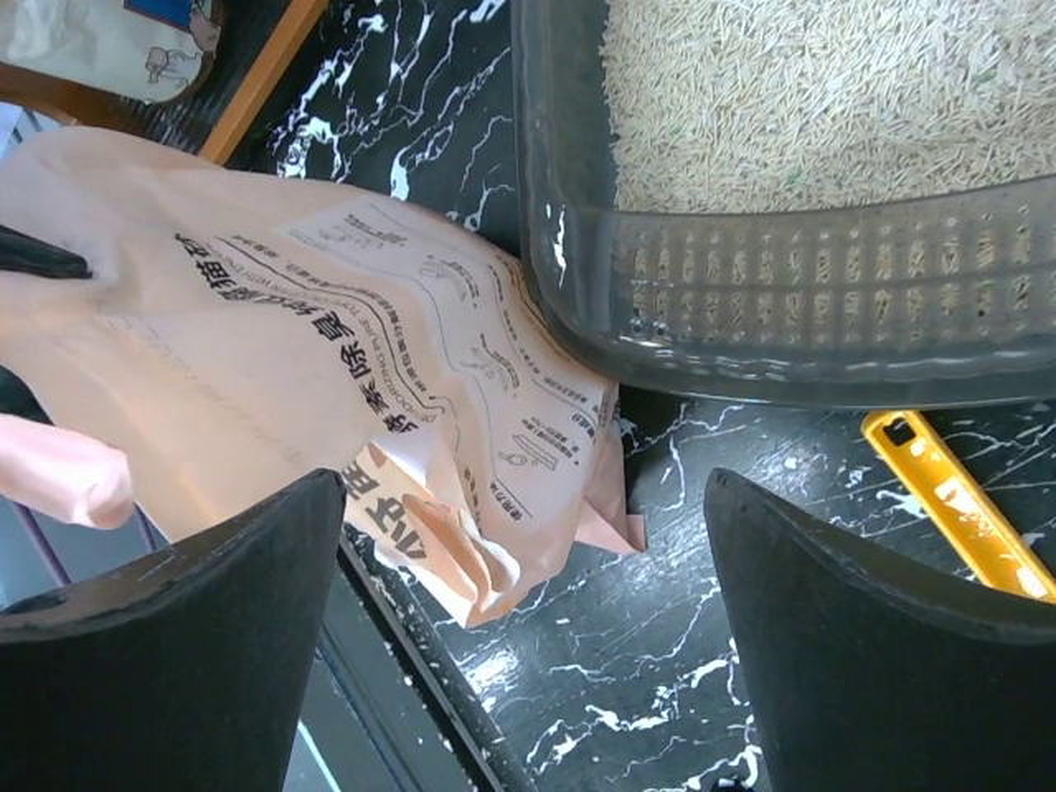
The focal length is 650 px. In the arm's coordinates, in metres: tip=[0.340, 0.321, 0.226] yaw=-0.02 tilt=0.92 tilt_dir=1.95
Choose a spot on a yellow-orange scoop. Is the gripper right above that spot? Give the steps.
Yellow-orange scoop: at (903, 438)
Spot straight below the gripper: (717, 421)
Offset right in the image ≈ 0.085 m
Offset up in the image ≈ -0.005 m
Image right, in the arm's axes = (cos(yaw), sin(yaw)) = (cos(-0.02), sin(-0.02)) = (1.000, -0.020)
Image up, in the arm's axes = (-sin(yaw), cos(yaw)) = (0.020, 1.000)
Move = offset right × image right + offset up × image up = 0.085 × (1.000, -0.020) + (-0.005) × (0.020, 1.000) = (0.085, -0.007) m
New position = tip + move = (0.340, 0.321) + (0.085, -0.007) = (0.425, 0.314) m
Length of the move = √(0.085² + (-0.007)²) = 0.085 m
Lined up (within 0.02 m)? 0.085 ≥ 0.02, so no
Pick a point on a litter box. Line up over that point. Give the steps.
Litter box: at (911, 304)
Spot straight below the gripper: (717, 421)
Offset right in the image ≈ 0.084 m
Offset up in the image ≈ 0.049 m
Image right, in the arm's axes = (cos(yaw), sin(yaw)) = (cos(-0.02), sin(-0.02)) = (1.000, -0.020)
Image up, in the arm's axes = (-sin(yaw), cos(yaw)) = (0.020, 1.000)
Move = offset right × image right + offset up × image up = 0.084 × (1.000, -0.020) + 0.049 × (0.020, 1.000) = (0.085, 0.047) m
New position = tip + move = (0.340, 0.321) + (0.085, 0.047) = (0.425, 0.368) m
Length of the move = √(0.085² + 0.047²) = 0.097 m
Lined up before moving (within 0.02 m)? 0.097 ≥ 0.02, so no
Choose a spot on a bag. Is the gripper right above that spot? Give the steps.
Bag: at (269, 329)
Spot straight below the gripper: (717, 421)
Offset right in the image ≈ -0.088 m
Offset up in the image ≈ 0.040 m
Image right, in the arm's axes = (cos(yaw), sin(yaw)) = (cos(-0.02), sin(-0.02)) = (1.000, -0.020)
Image up, in the arm's axes = (-sin(yaw), cos(yaw)) = (0.020, 1.000)
Move = offset right × image right + offset up × image up = -0.088 × (1.000, -0.020) + 0.040 × (0.020, 1.000) = (-0.087, 0.042) m
New position = tip + move = (0.340, 0.321) + (-0.087, 0.042) = (0.253, 0.363) m
Length of the move = √((-0.087)² + 0.042²) = 0.097 m
Lined up (within 0.02 m)? 0.097 ≥ 0.02, so no
